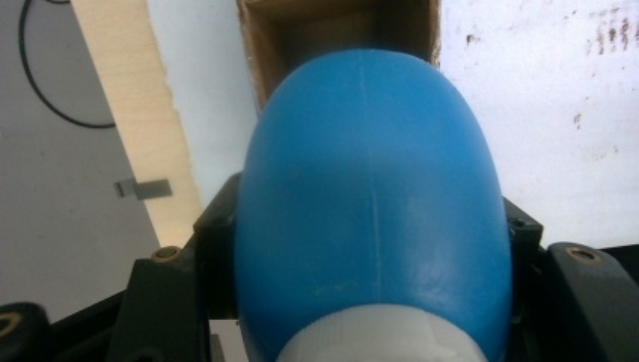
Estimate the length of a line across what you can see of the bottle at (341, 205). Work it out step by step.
Real size ≈ 6.2 cm
Edge pixels: (237, 205), (504, 205)
Size in the image = 504 − 237 = 267 px
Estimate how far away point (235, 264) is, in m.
0.075
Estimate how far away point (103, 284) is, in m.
1.216
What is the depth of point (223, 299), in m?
0.081
